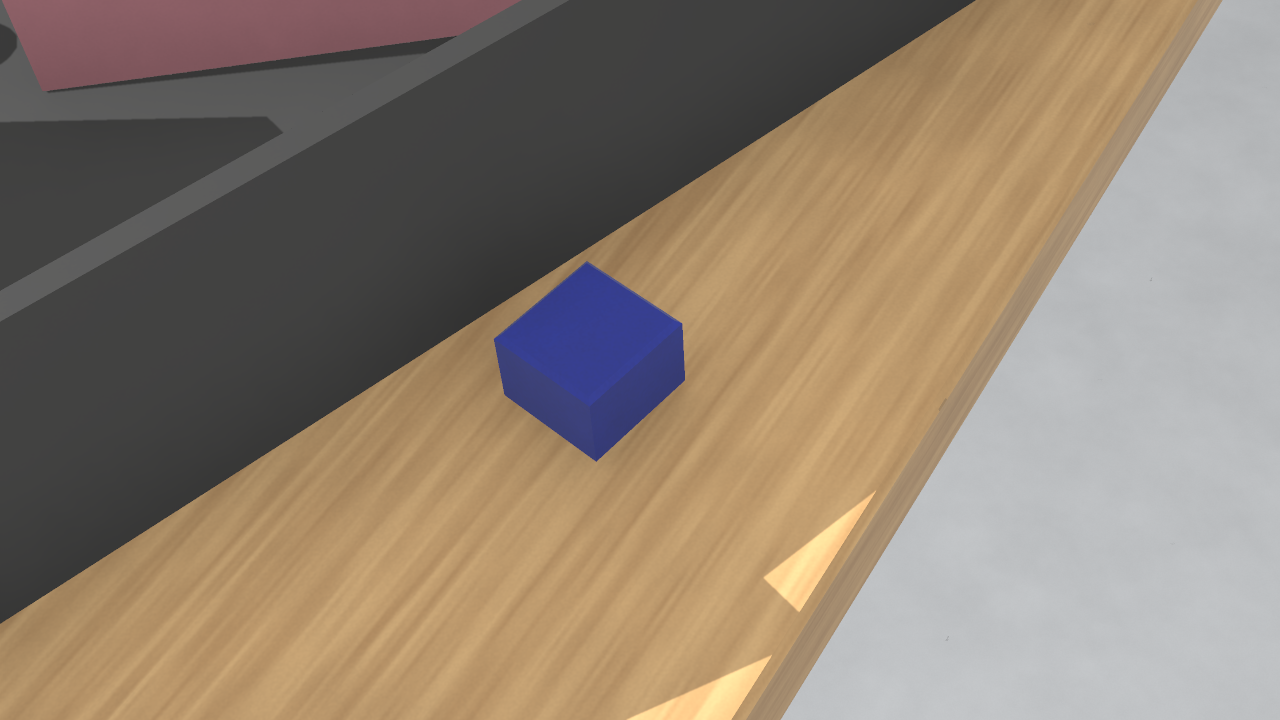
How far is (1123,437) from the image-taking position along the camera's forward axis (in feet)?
3.599

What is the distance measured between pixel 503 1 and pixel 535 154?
91 mm

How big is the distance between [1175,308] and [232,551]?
940 mm

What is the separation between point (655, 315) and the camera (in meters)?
0.357

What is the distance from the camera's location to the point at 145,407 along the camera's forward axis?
0.333m

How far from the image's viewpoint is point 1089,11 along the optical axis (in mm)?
446

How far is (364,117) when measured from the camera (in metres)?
0.325

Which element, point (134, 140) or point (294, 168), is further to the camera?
point (134, 140)

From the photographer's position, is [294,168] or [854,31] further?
[854,31]

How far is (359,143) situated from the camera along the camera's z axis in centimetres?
32.8

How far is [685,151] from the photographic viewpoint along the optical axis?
404mm

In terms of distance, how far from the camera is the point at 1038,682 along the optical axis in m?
0.989

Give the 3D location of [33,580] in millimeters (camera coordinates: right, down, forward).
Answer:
(-126, 46, 342)

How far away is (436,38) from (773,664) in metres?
0.207

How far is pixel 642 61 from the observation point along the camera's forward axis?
37.1 cm

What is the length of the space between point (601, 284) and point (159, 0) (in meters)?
0.152

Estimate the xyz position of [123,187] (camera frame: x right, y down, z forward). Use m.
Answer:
(-0.132, -0.044, 0.418)

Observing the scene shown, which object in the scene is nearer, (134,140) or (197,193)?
(197,193)

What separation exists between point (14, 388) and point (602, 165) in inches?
5.62

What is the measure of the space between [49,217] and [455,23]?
0.117 metres

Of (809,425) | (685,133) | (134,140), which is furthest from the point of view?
(134,140)

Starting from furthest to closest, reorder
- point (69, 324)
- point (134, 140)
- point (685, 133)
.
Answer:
point (134, 140), point (685, 133), point (69, 324)

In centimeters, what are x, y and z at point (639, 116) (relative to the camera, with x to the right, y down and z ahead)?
(0.0, -5.7, 38.3)
